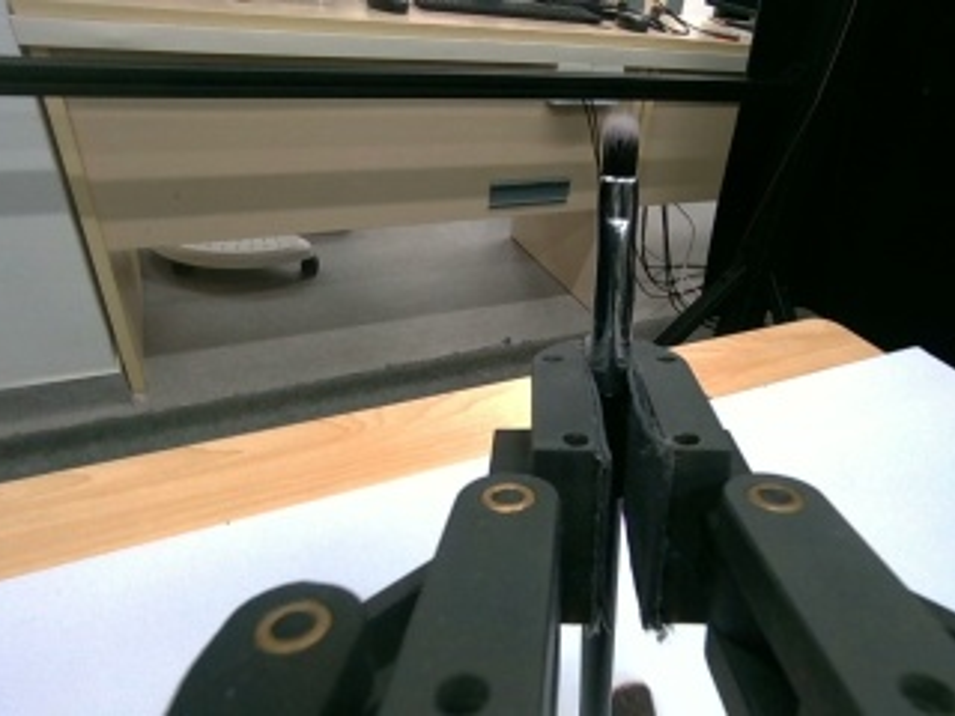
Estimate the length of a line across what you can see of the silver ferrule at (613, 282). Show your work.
Actual span ≈ 3.2 cm
Edge pixels: (606, 392), (621, 180)
Span in pixels = √((621 − 606)² + (392 − 180)²) = 213 px
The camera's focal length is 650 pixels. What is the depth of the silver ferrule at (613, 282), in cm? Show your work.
Distance = focal length × actual span / span in pixels = 650 × 3.2 / 213 = 9.8 cm
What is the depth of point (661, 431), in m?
0.083
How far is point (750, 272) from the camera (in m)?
1.539
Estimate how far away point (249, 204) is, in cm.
128.0
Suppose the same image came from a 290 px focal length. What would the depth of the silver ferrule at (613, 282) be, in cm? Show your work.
Distance = focal length × actual span / span in pixels = 290 × 3.2 / 213 = 4.4 cm
